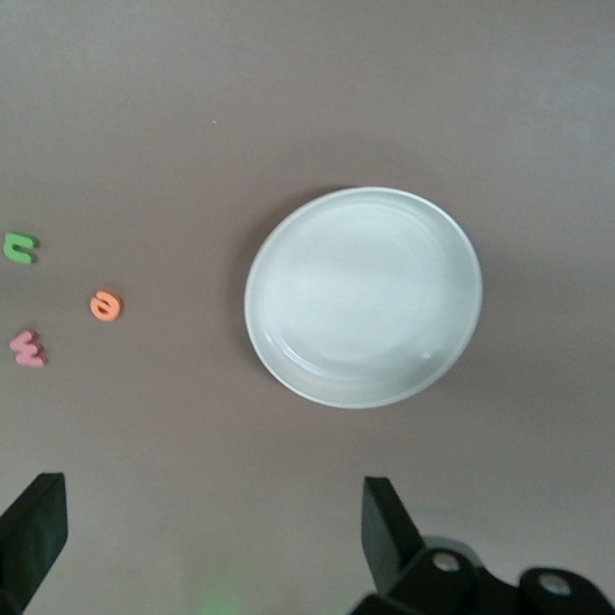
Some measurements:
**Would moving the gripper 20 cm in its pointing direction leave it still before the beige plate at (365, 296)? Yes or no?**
Yes.

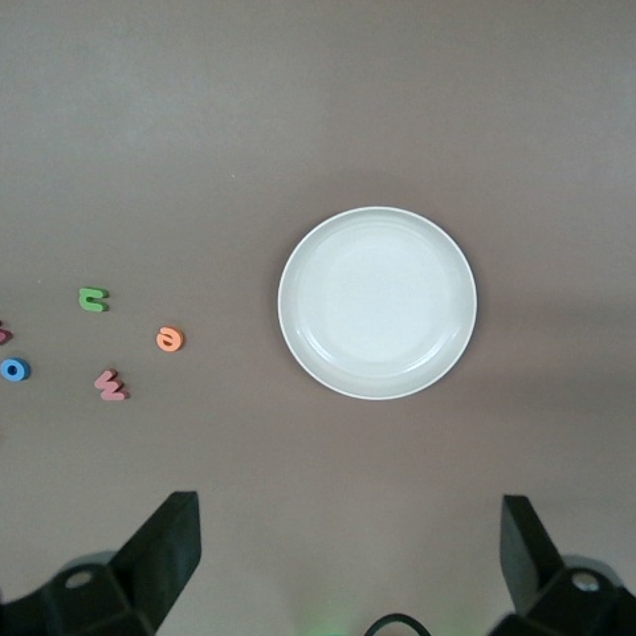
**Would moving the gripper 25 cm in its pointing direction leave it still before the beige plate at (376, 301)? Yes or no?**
Yes.

